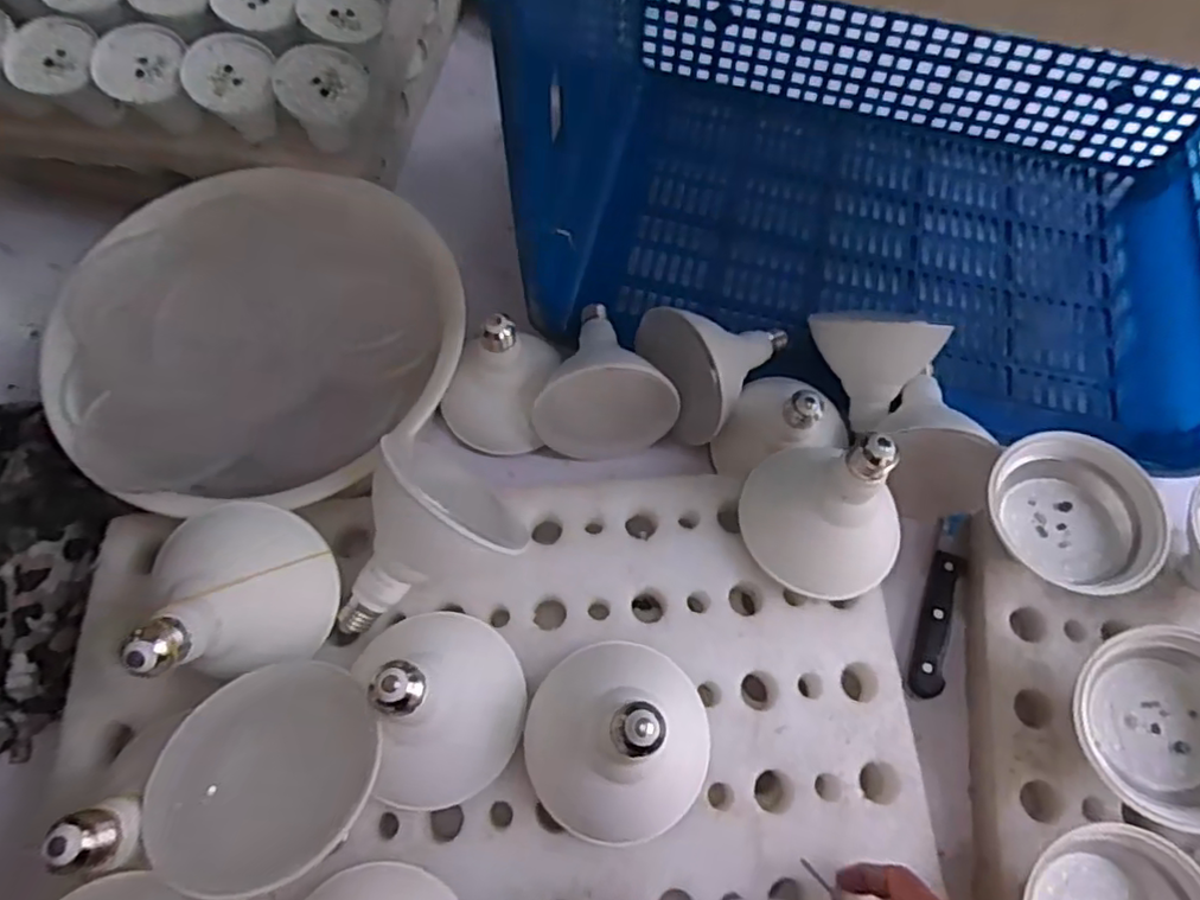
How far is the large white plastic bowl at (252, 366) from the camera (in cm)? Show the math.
Edge pixels: (39, 345), (464, 342)
True size ≈ 31.0 cm
Apparent size = √((464 - 39)² + (345 - 342)²) = 425 px
Focal length ≈ 740 px
Distance = focal length · true size / apparent size = 740 · 31.0 / 425 = 54.0 cm
